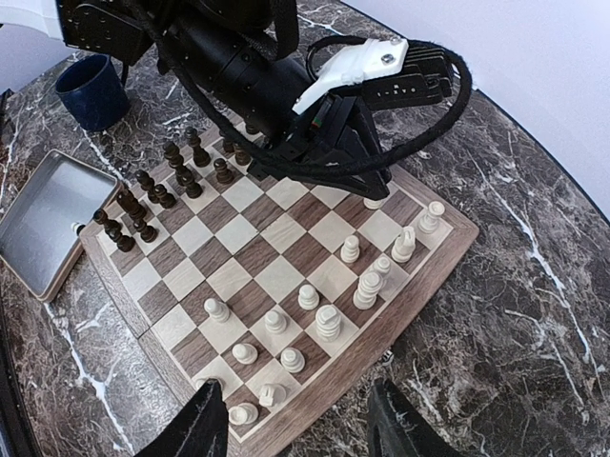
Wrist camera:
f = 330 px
Quick one: depth of pixel (x=378, y=371) in cm? About 24.9cm
Quick one: depth of pixel (x=435, y=306) in cm? About 27.2cm
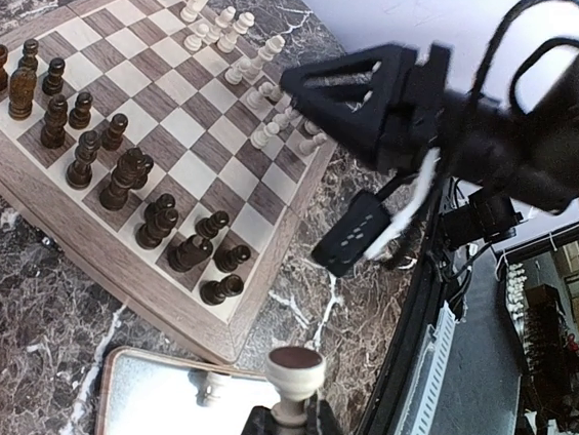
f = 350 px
Quick one: depth of pixel (x=541, y=270) in cm? About 331.8cm
Quick one: depth of pixel (x=560, y=313) in cm? About 277.3cm
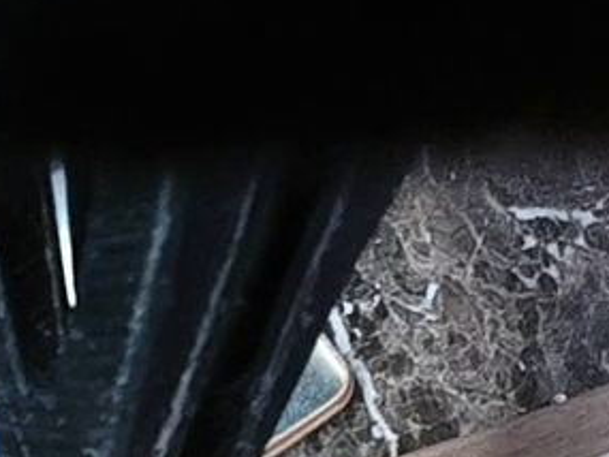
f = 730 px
Quick one: depth of pixel (x=174, y=274) in cm? About 6.0cm
Quick one: depth of pixel (x=375, y=351) in cm? About 27.4cm
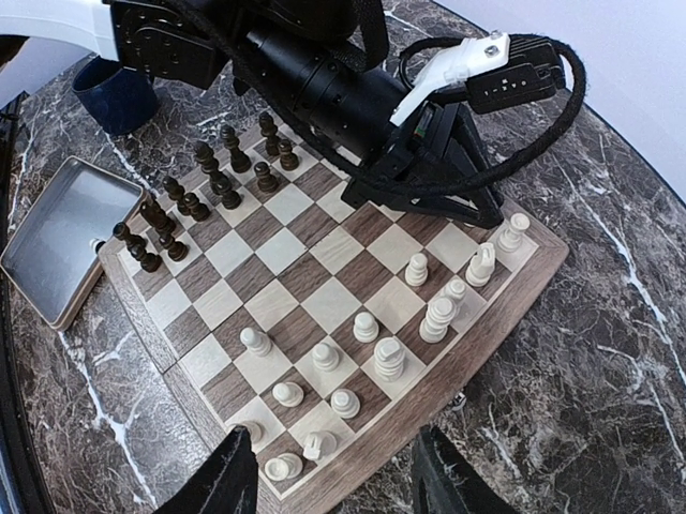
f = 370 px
Quick one: depth of pixel (x=522, y=359) in cm? About 24.2cm
Quick one: depth of pixel (x=428, y=337) in cm? About 22.2cm
